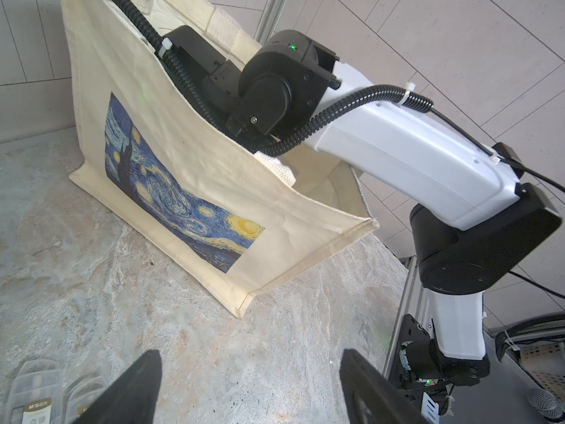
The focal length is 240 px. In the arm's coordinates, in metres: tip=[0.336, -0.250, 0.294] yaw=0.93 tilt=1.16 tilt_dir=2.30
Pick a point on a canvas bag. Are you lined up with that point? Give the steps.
Canvas bag: pixel (247, 230)
Spot straight below the gripper: (162, 396)
Error right in the image ≈ 0.041 m
Error up in the image ≈ 0.138 m
Image right, in the arm's axes = (cos(yaw), sin(yaw)) = (cos(0.93), sin(0.93)) = (0.598, 0.802)
Image up, in the arm's axes = (-sin(yaw), cos(yaw)) = (-0.802, 0.598)
Move = error right × image right + error up × image up = 0.041 × (0.598, 0.802) + 0.138 × (-0.802, 0.598) = (-0.086, 0.115) m
Target = tip + move = (0.336, -0.250) + (-0.086, 0.115) = (0.250, -0.135) m
Distance to move = √((-0.086)² + 0.115²) = 0.144 m
Lined up (within 0.02 m)? 0.144 ≥ 0.02, so no
